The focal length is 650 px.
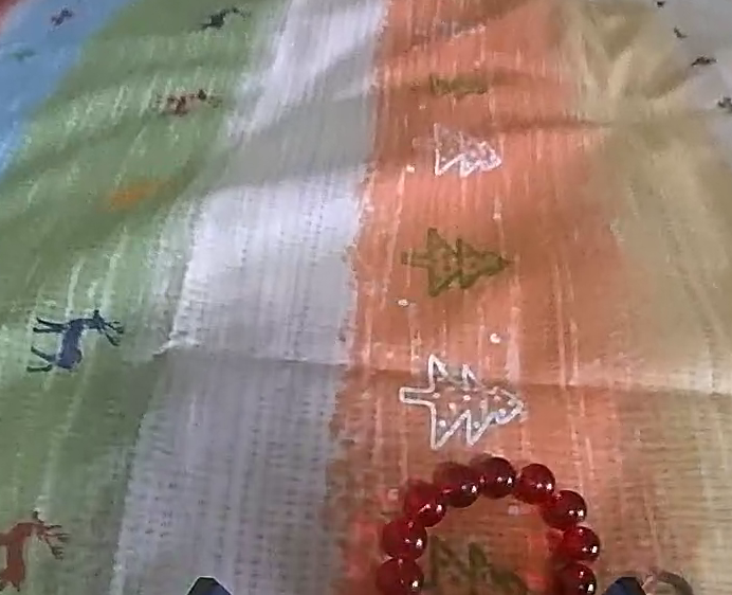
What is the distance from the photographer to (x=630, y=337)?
0.805 feet

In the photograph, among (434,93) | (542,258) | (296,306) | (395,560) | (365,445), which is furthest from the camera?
(434,93)

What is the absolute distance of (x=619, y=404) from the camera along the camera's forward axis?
0.225m

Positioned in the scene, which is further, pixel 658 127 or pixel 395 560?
pixel 658 127

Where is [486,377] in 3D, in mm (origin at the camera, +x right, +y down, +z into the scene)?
(43, 28, 230)

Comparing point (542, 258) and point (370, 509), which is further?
point (542, 258)

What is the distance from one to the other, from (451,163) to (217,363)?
0.151 meters

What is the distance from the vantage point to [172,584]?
0.171 meters

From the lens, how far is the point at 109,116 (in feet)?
1.054

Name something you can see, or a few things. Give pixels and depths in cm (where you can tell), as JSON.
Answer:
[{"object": "striped cloth", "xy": [1, 281], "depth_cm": 24.4}, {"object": "red bead bracelet", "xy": [489, 564]}]

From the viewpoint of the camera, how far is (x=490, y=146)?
0.319m

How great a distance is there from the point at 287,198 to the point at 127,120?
0.112 meters

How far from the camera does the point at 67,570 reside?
171 mm

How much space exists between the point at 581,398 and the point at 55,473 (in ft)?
0.611

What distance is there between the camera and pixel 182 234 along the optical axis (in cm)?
26.4

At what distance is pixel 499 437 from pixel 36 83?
336 mm

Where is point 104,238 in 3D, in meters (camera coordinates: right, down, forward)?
(-0.110, -0.028, 0.260)

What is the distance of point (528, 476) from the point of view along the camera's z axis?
0.199m
